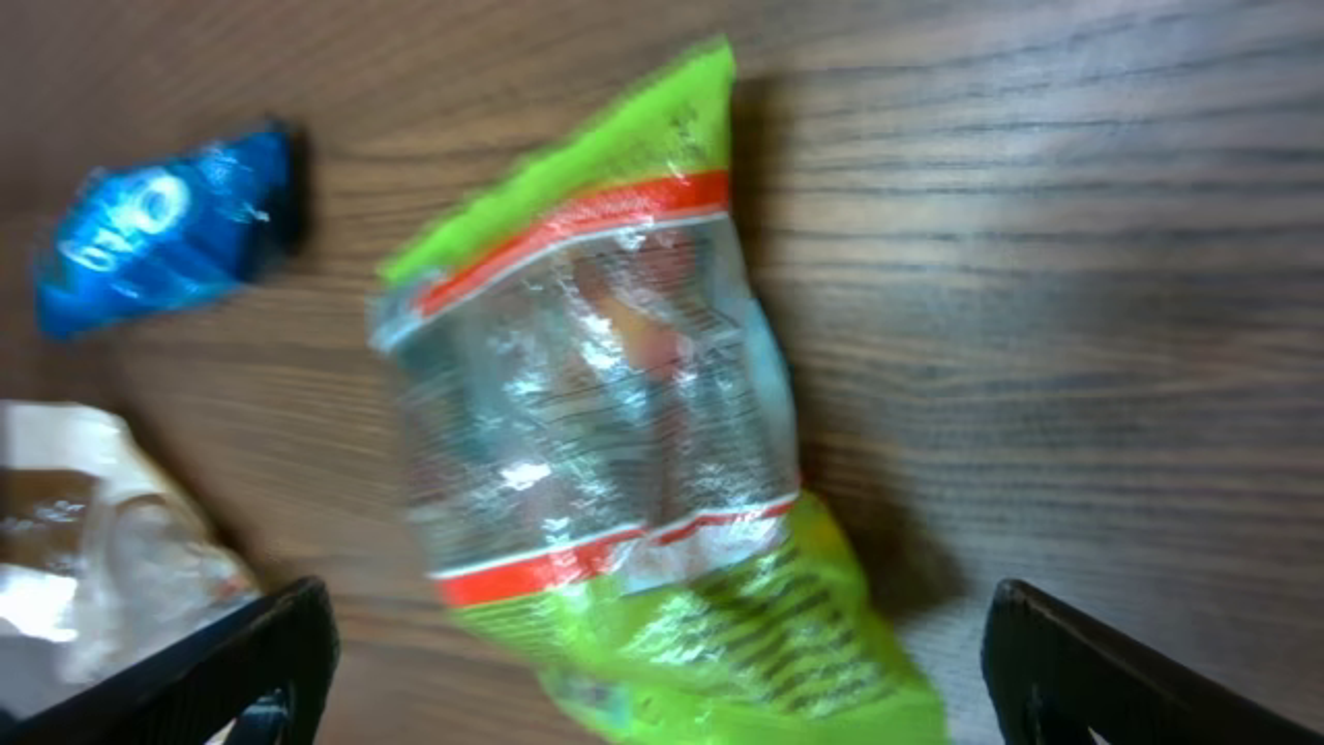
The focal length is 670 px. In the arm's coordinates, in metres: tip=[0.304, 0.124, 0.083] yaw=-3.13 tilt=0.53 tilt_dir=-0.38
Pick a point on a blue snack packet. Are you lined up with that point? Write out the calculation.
Blue snack packet: at (176, 226)
Going straight down, the gripper lands at: (778, 484)
Error right in the image: about -0.224 m
Error up in the image: about 0.050 m
Image right, in the arm's axes = (cos(yaw), sin(yaw)) = (cos(-3.13), sin(-3.13)) = (-1.000, -0.012)
Image up, in the arm's axes = (-sin(yaw), cos(yaw)) = (0.012, -1.000)
Move = error right * image right + error up * image up = -0.224 * (-1.000, -0.012) + 0.050 * (0.012, -1.000) = (0.225, -0.047) m
Goal = tip + move = (0.304, 0.124) + (0.225, -0.047) = (0.529, 0.077) m
Distance to move = sqrt(0.225^2 + (-0.047)^2) = 0.230 m
Lined up (within 0.02 m)? 0.230 >= 0.02, so no
